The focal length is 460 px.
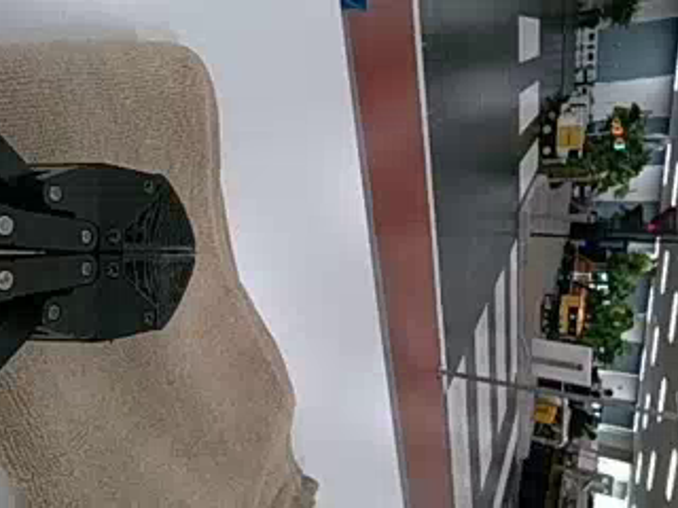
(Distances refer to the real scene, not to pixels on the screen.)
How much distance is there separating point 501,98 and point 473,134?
1.35 metres

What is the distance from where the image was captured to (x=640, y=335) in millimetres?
11489

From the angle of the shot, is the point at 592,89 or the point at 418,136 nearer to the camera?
the point at 418,136

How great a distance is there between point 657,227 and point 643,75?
8790 millimetres

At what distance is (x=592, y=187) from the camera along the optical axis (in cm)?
817.3

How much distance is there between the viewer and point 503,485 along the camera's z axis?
670.1 cm

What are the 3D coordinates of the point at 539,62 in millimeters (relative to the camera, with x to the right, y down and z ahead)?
(3295, -3161, 7428)

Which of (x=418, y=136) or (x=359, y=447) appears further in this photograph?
(x=418, y=136)

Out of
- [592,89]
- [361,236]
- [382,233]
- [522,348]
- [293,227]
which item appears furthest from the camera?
[592,89]

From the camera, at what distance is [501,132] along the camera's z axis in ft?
17.07

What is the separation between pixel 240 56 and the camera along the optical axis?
326mm

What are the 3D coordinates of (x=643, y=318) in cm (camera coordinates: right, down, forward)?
(775.4, 164.7, 1146.9)

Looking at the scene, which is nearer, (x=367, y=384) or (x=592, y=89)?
(x=367, y=384)

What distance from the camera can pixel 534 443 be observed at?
8579 millimetres

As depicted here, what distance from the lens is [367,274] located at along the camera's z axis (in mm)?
523

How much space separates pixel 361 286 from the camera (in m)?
0.51

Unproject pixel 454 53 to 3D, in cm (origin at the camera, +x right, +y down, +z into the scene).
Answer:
(88.2, -153.1, 346.7)

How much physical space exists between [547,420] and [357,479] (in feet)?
30.48

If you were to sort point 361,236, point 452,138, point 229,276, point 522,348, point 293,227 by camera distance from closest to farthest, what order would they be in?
1. point 229,276
2. point 293,227
3. point 361,236
4. point 452,138
5. point 522,348

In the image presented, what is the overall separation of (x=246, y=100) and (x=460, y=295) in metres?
3.90

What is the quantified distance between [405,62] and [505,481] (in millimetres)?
6643

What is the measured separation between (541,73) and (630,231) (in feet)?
10.93

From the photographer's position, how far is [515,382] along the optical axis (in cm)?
697.0
